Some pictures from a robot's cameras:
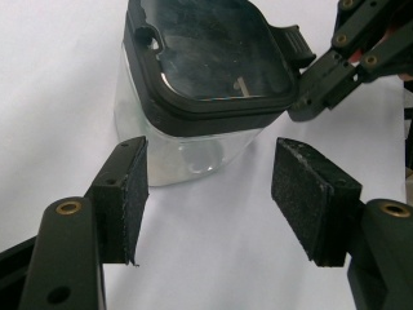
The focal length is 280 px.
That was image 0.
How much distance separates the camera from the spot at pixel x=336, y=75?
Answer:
Roughly 15.8 cm from the viewpoint.
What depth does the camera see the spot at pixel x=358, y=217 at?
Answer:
Looks like 7.3 cm.
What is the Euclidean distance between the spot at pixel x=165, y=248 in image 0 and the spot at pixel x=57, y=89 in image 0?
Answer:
It comes to 13.0 cm.
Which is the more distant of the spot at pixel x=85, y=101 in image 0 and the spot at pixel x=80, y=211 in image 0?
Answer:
The spot at pixel x=85, y=101 in image 0 lies farther out.
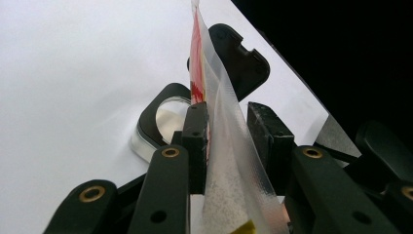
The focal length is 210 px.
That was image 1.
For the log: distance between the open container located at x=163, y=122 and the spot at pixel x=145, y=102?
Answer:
Just about 3.8 cm.
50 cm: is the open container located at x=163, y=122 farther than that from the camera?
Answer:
No
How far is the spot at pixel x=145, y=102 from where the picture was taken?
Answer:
Looks like 30.0 cm.
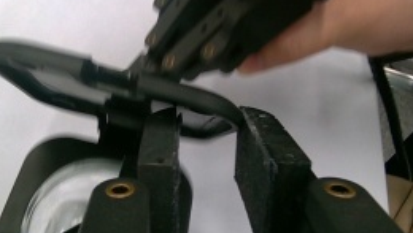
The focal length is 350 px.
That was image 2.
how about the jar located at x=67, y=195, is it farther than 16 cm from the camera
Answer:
No
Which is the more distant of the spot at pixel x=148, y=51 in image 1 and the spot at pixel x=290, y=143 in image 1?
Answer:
The spot at pixel x=148, y=51 in image 1 is farther.
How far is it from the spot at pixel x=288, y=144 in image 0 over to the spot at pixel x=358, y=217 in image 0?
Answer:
Roughly 3.3 cm.
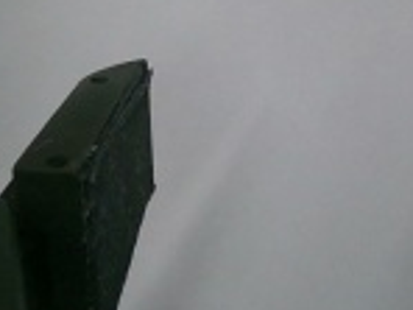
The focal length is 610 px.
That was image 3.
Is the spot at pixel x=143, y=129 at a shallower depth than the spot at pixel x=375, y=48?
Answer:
Yes
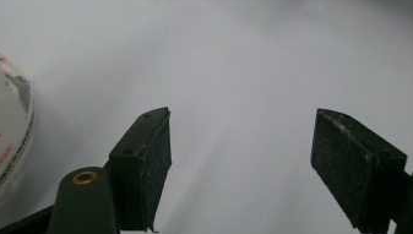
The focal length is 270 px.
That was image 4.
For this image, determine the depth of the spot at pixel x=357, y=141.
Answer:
I'd say 7.6 cm.
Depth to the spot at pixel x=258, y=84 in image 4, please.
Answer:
It's roughly 22.1 cm from the lens.
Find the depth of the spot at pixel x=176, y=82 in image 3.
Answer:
19.0 cm from the camera.
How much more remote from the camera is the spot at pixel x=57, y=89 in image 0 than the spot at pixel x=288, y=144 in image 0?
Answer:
That's about 8.7 cm.
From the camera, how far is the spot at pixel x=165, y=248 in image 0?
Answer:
About 16.5 cm.
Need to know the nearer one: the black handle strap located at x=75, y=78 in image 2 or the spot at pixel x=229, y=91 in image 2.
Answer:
I'd say the black handle strap located at x=75, y=78 in image 2.
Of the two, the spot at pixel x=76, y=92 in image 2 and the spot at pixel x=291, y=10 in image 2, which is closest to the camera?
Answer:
Pretty sure it's the spot at pixel x=76, y=92 in image 2.
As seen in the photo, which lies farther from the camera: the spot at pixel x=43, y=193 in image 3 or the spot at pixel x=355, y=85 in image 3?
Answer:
Looks like the spot at pixel x=355, y=85 in image 3.
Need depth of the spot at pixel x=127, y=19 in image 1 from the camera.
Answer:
Depth: 33.0 cm.
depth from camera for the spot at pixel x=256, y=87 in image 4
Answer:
The depth is 21.9 cm.
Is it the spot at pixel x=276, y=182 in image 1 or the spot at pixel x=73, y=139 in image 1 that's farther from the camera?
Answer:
Farther: the spot at pixel x=73, y=139 in image 1
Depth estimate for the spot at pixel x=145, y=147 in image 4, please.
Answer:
Its depth is about 7.7 cm.
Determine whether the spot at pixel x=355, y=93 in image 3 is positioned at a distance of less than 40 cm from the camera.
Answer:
Yes
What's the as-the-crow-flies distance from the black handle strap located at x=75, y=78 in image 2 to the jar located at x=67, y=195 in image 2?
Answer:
approx 5.2 cm
